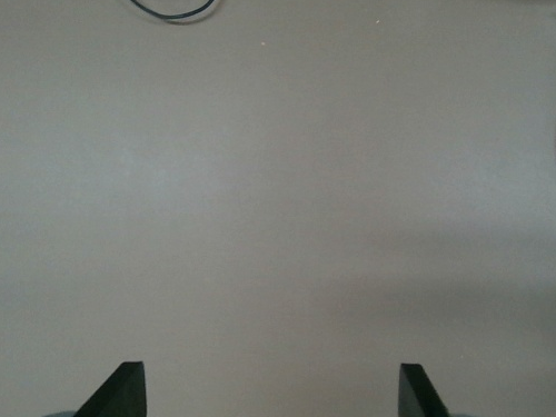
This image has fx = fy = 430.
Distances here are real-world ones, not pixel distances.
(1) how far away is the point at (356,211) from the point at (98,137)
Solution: 36.1 cm
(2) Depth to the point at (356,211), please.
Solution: 58.1 cm
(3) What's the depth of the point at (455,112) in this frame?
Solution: 57.7 cm
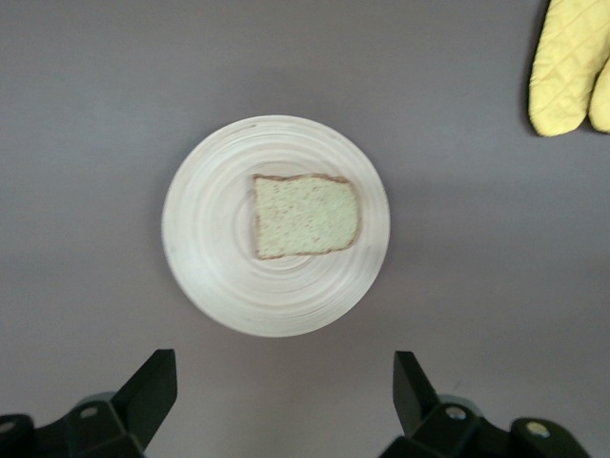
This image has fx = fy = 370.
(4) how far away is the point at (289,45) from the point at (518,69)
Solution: 33.6 cm
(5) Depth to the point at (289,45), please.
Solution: 49.1 cm
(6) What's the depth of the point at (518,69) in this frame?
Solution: 53.6 cm
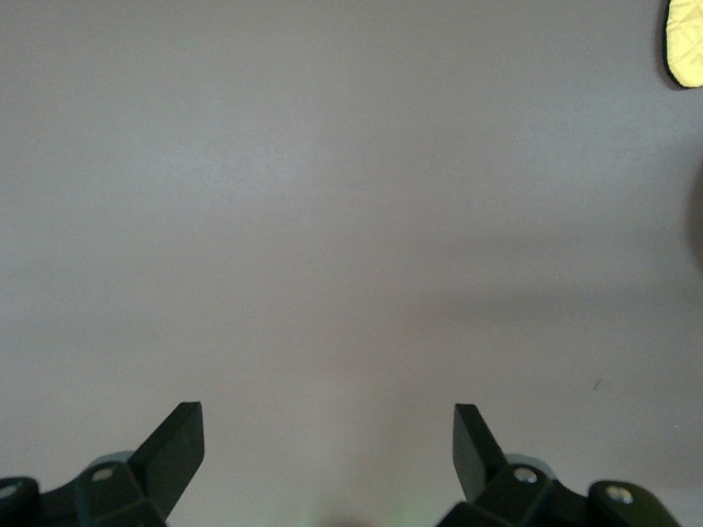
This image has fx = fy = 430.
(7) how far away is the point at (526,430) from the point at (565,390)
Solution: 8.5 cm
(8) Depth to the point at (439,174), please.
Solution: 58.7 cm
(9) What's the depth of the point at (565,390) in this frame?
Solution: 63.2 cm
